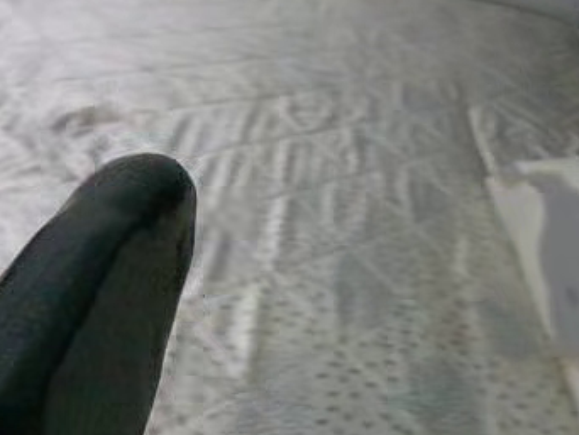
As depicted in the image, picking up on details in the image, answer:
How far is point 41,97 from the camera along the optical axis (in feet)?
2.622

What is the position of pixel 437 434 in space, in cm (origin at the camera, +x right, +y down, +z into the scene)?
(11.9, 17.1, 55.1)

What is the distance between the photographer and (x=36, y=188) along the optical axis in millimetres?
679

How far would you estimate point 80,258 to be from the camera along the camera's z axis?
7.5cm

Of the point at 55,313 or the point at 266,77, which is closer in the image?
the point at 55,313

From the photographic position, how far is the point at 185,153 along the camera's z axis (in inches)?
30.18

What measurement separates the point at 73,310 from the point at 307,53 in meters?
0.992

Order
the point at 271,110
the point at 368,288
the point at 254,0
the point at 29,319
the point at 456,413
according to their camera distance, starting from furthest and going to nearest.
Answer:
the point at 254,0 > the point at 271,110 > the point at 368,288 > the point at 456,413 > the point at 29,319

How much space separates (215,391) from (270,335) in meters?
0.072

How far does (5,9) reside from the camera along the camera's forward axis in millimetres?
942

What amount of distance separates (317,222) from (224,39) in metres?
0.405

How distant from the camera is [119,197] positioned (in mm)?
87

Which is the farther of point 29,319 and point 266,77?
point 266,77

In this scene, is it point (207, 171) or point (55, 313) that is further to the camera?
point (207, 171)

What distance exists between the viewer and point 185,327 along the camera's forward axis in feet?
1.912

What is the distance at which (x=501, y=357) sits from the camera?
62.9cm

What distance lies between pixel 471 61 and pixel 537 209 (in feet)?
1.642

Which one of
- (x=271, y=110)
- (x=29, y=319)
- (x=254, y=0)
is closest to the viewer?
(x=29, y=319)

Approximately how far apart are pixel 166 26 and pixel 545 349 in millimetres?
680

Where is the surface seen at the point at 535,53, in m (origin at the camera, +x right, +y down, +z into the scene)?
(0.459, -0.305, 1.220)

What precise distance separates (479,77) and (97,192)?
108.4 cm

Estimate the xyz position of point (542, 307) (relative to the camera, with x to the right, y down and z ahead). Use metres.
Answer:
(0.251, 0.089, 0.666)

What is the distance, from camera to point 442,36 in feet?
3.923
